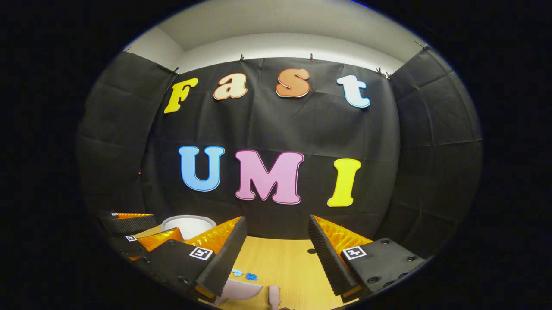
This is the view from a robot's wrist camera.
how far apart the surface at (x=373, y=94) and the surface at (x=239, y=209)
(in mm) 1358 mm.
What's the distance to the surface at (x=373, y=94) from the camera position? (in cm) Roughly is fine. 76 cm.
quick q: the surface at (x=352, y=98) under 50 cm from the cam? No.
